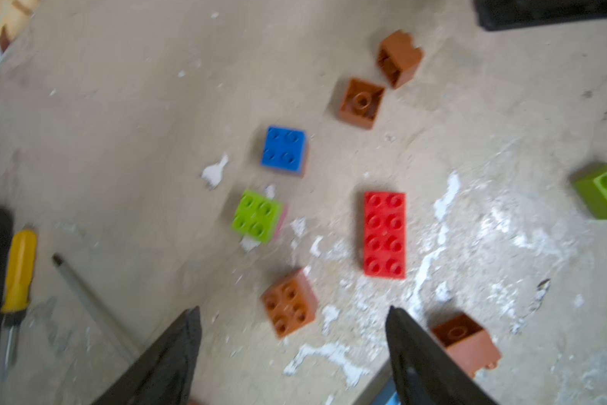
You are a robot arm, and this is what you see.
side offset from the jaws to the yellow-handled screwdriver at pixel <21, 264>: 11.0 inches left
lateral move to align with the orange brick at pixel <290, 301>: 0.2 inches left
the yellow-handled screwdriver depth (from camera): 10.3 inches
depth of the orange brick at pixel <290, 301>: 7.5 inches
